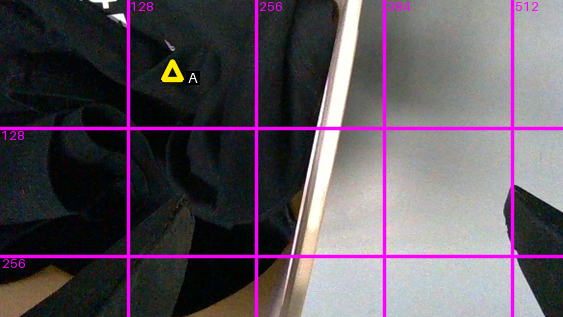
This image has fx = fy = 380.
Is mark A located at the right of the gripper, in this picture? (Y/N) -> N
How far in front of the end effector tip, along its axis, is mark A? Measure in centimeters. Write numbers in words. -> Seventeen centimetres
